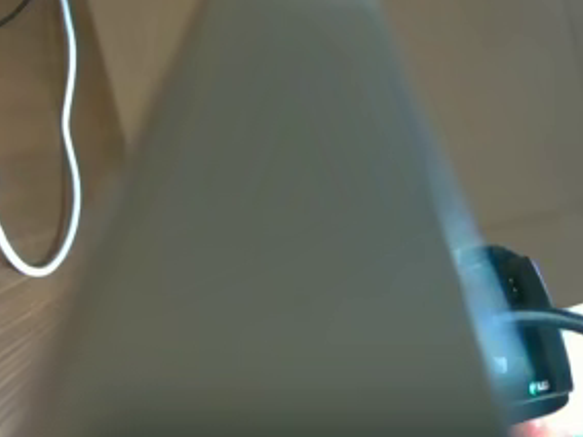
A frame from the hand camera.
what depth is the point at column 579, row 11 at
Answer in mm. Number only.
872
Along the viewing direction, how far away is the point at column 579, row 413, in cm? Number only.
250.9
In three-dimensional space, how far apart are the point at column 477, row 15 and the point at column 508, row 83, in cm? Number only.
10.1
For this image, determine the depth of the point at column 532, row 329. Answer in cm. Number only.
25.1
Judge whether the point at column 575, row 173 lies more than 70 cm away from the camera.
Yes.
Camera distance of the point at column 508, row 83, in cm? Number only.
90.0
